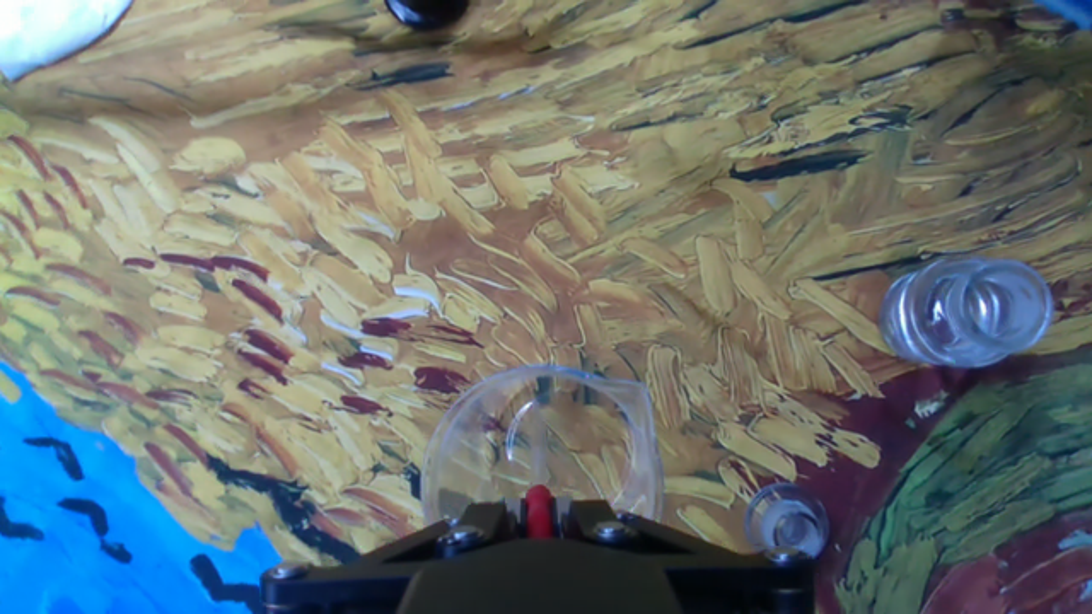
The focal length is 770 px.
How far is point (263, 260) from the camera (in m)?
0.397
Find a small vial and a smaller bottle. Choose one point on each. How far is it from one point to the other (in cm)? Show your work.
Small vial: at (787, 522), depth ≈ 36.0 cm
Smaller bottle: at (968, 309), depth ≈ 30.3 cm
Difference across the image ≈ 11.3 cm
Depth difference = 36.0 − 30.3 = 5.7 cm
Straight-line distance = √(difference across the image² + depth difference²) = √(11.3² + 5.7²) = 12.7 cm
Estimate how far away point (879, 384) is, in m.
0.365
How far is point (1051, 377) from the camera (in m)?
0.359
